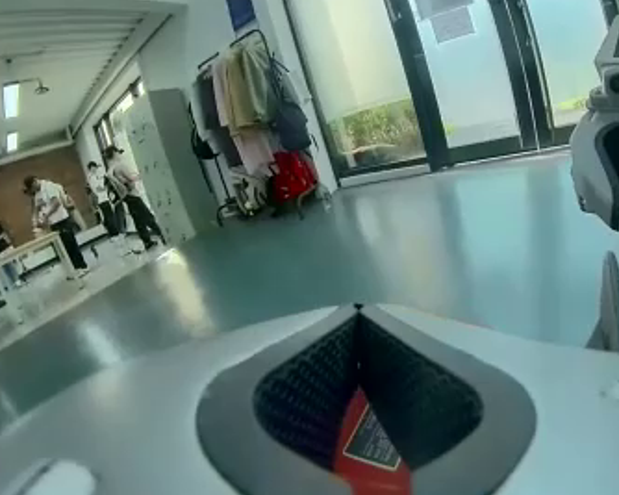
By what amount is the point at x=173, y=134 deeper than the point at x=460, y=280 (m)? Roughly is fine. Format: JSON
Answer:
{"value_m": 1.9}
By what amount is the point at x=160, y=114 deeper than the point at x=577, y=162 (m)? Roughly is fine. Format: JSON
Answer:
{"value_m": 2.6}
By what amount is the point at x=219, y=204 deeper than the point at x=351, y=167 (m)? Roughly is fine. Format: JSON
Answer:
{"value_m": 0.5}
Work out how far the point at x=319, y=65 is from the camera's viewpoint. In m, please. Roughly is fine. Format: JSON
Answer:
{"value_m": 2.2}
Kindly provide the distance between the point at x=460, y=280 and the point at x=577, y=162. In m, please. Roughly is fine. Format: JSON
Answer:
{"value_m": 0.9}
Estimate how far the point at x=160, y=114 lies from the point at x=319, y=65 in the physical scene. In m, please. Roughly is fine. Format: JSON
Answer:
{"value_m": 1.9}
